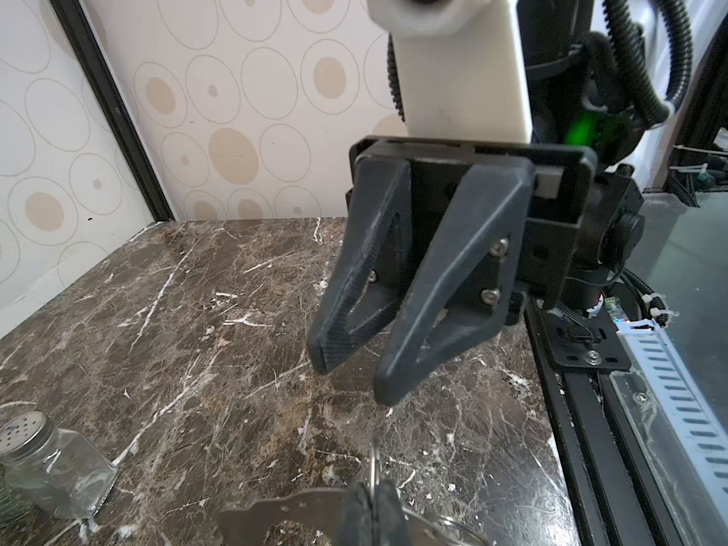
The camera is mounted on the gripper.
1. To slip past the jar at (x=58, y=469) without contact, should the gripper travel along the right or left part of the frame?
Right.
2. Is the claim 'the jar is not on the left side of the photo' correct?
No.
